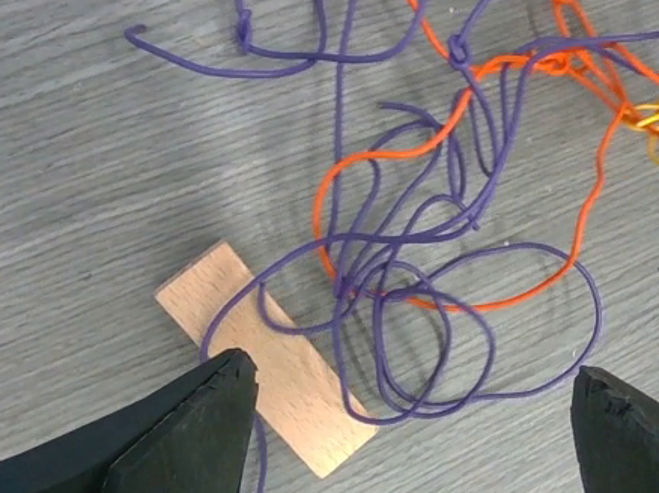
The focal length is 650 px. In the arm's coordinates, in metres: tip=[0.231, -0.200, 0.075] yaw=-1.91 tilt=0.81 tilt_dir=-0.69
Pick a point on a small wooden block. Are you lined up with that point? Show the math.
Small wooden block: at (298, 405)
Spot straight below the gripper: (345, 329)
Gap right in the image ≈ -0.017 m
Gap up in the image ≈ -0.020 m
Image right, in the arm's axes = (cos(yaw), sin(yaw)) = (cos(-1.91), sin(-1.91)) = (-0.333, -0.943)
Image up, in the arm's axes = (-sin(yaw), cos(yaw)) = (0.943, -0.333)
Move = gap right × image right + gap up × image up = -0.017 × (-0.333, -0.943) + (-0.020) × (0.943, -0.333) = (-0.013, 0.023) m
Goal = tip + move = (0.231, -0.200) + (-0.013, 0.023) = (0.218, -0.177) m
Length of the move = √((-0.013)² + 0.023²) = 0.026 m
Lined up (within 0.02 m)? 0.026 ≥ 0.02, so no
